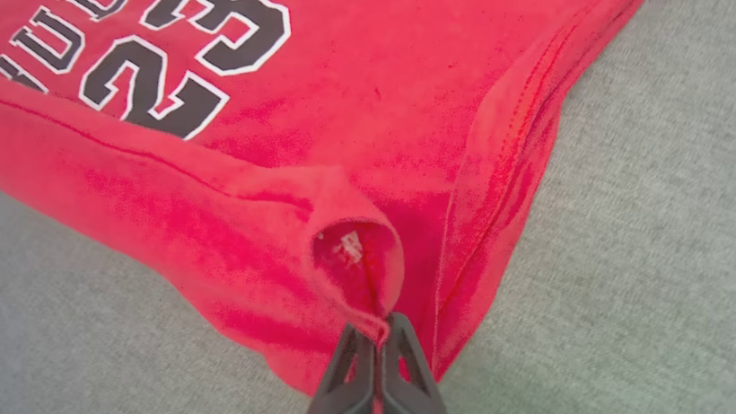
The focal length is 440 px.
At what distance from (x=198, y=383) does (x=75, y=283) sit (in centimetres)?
7.6

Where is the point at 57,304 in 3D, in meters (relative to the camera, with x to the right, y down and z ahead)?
(-0.132, 0.042, 0.184)

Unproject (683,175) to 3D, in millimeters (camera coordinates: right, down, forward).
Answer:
(107, -11, 150)

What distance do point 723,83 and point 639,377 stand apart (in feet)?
0.375

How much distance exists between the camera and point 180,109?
7.93 inches

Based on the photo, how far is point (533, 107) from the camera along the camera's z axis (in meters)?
0.150

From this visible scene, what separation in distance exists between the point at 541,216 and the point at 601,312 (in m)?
0.036

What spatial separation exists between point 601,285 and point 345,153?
0.102 metres

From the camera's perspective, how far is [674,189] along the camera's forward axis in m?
0.148

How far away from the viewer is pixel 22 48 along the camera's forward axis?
24.8 centimetres

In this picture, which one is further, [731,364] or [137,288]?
[137,288]

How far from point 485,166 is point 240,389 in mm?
114

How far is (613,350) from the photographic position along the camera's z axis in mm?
131

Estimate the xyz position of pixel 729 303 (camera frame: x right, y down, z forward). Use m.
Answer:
(0.110, 0.029, 0.130)

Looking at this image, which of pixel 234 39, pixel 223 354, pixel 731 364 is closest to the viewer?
pixel 731 364

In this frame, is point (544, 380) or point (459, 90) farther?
point (459, 90)

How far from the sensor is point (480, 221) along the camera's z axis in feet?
0.470

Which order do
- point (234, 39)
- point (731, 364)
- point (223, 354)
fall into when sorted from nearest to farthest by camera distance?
point (731, 364) < point (223, 354) < point (234, 39)

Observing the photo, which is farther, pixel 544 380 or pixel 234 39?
pixel 234 39

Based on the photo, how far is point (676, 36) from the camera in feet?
0.576

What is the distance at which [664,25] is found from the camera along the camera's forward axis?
179 mm

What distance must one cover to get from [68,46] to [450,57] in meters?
0.199

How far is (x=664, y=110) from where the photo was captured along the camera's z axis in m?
0.161
